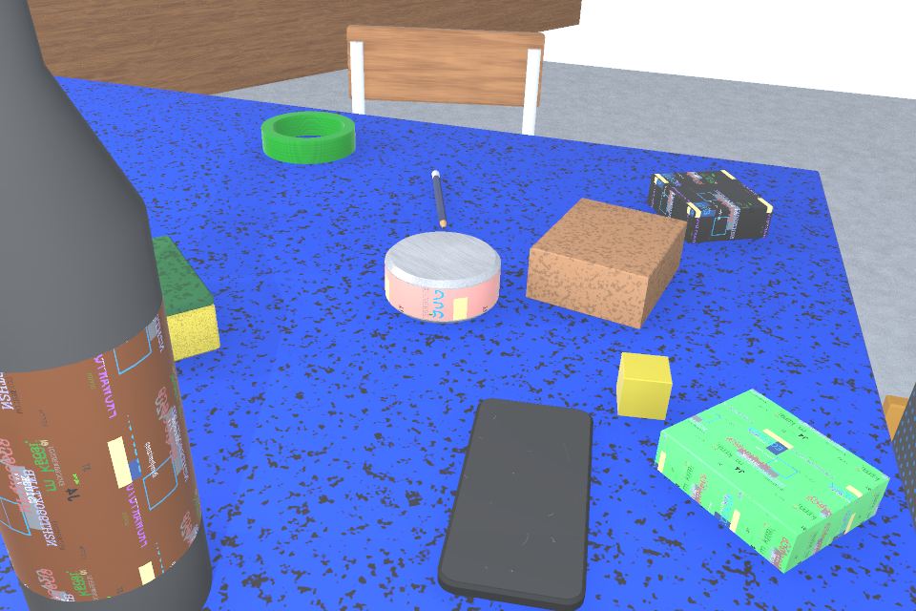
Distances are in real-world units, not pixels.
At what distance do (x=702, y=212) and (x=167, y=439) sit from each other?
50.8cm

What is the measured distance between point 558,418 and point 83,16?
374.4 cm

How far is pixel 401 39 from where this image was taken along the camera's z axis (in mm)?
1715

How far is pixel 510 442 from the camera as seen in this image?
454 millimetres

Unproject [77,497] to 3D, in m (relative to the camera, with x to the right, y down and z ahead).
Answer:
(-0.137, 0.069, 0.290)

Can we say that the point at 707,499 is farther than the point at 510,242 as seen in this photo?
No

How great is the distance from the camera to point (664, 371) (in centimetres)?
48.3

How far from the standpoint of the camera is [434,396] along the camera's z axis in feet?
1.644

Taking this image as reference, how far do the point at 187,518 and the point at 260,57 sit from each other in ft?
13.765

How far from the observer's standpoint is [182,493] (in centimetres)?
32.9

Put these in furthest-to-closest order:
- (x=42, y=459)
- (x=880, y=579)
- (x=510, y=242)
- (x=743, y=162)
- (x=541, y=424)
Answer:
1. (x=743, y=162)
2. (x=510, y=242)
3. (x=541, y=424)
4. (x=880, y=579)
5. (x=42, y=459)

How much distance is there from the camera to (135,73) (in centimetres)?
378.8

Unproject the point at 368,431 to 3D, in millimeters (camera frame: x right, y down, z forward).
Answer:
(-52, 74, 470)

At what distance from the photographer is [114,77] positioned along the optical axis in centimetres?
372.7

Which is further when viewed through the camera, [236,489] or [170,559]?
[236,489]

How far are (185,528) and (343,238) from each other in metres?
0.380

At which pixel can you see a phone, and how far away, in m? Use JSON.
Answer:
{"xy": [522, 507], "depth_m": 0.411}

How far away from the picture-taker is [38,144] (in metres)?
0.244
